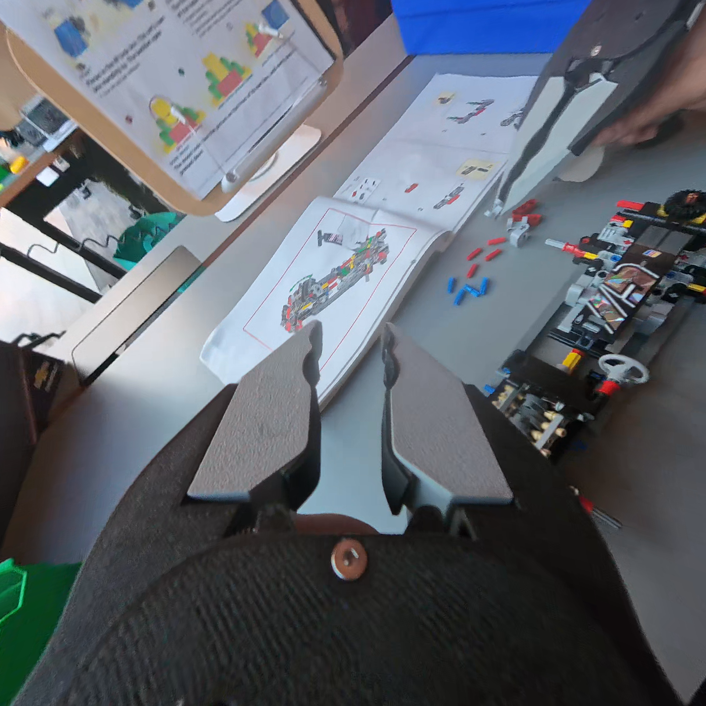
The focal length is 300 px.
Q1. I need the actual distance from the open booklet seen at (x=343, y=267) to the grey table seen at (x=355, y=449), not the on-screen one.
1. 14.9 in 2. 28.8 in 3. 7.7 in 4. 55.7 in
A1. 3

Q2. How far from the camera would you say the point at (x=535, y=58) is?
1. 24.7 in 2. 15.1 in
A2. 2

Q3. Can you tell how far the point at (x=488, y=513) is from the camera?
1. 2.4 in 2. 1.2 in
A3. 1

